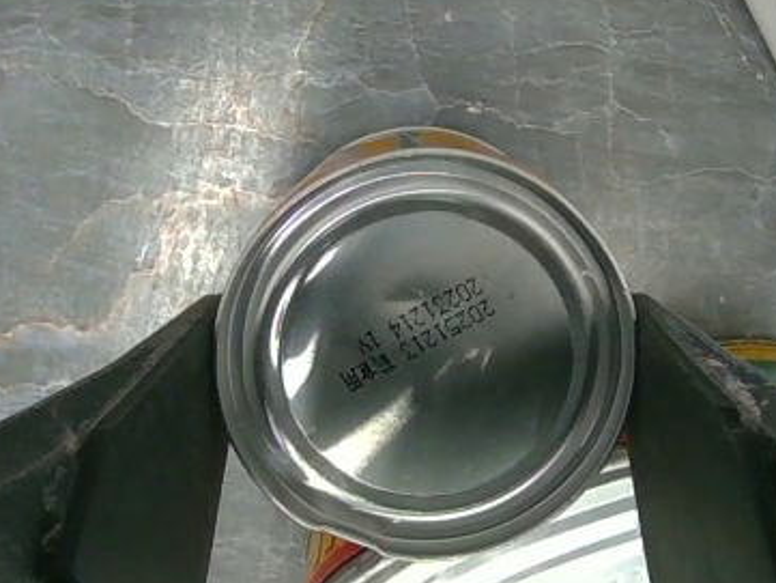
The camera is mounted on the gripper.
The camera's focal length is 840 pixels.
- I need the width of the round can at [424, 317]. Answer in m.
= 0.064
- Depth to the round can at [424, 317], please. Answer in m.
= 0.127
